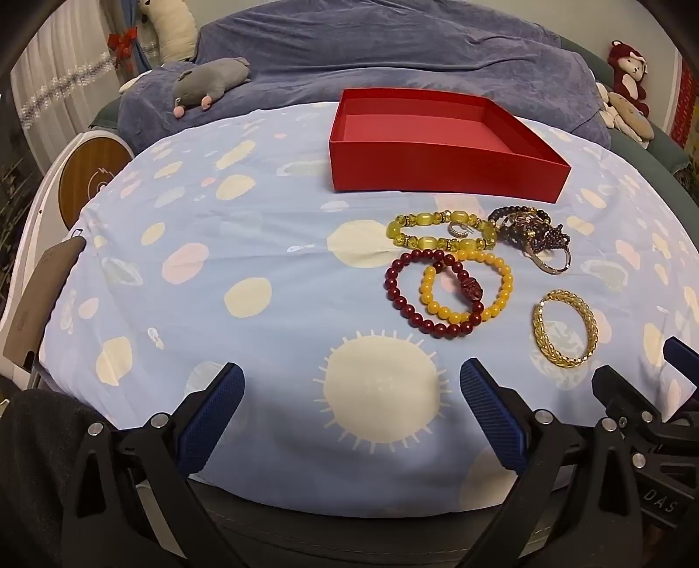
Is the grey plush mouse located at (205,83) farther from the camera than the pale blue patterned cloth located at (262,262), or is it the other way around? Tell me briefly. The grey plush mouse.
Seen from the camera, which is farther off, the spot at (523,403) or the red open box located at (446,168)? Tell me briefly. Farther: the red open box located at (446,168)
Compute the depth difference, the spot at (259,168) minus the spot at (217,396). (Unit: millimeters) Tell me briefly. Around 189mm deeper.
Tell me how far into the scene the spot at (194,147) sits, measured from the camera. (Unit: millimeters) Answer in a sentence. That's 368mm.
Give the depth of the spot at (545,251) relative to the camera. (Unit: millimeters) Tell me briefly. 182mm or so.
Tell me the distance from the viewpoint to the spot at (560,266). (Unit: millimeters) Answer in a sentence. The spot at (560,266) sits about 171mm away.
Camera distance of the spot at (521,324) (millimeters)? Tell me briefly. Approximately 145mm.
